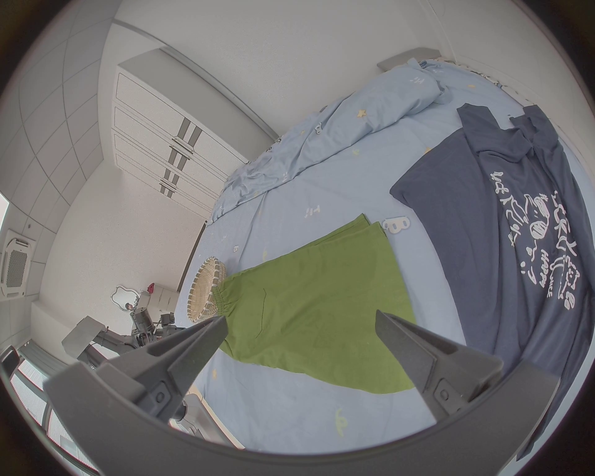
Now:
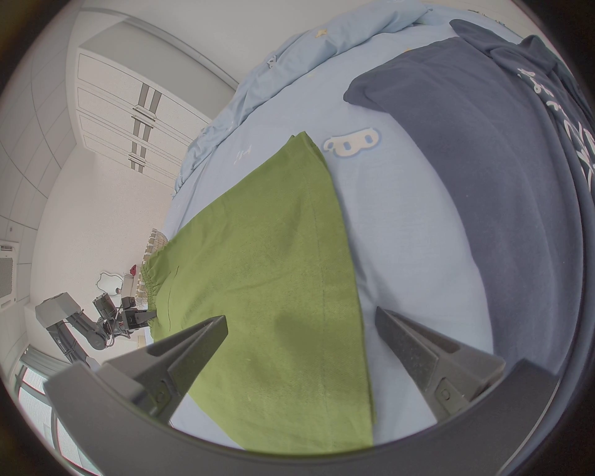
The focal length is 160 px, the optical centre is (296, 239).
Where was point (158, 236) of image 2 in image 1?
[220, 263]
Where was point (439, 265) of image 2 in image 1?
[433, 280]
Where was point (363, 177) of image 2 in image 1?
[403, 245]
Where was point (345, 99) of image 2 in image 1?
[390, 193]
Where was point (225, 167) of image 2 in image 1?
[293, 216]
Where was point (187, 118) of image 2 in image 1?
[224, 156]
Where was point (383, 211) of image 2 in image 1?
[412, 260]
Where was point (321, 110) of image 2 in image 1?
[374, 195]
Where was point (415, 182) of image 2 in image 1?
[424, 248]
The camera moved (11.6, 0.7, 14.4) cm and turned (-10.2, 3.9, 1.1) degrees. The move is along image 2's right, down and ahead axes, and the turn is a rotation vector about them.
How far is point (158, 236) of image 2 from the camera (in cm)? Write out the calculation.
Match in image 1: (220, 263)
Lens distortion: too large to triangulate
Estimated depth ≈ 40.9 cm
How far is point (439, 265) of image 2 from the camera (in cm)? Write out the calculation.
Match in image 1: (433, 280)
Lens distortion: too large to triangulate
Estimated depth ≈ 6.4 cm
